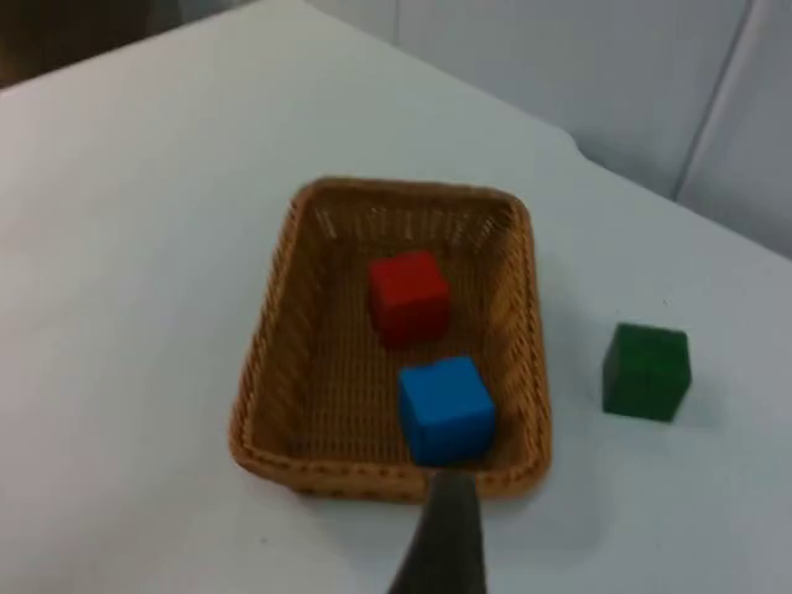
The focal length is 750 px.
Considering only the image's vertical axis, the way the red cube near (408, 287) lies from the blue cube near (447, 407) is up.
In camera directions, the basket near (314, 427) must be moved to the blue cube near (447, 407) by 88 mm right, 20 mm up and 51 mm back.
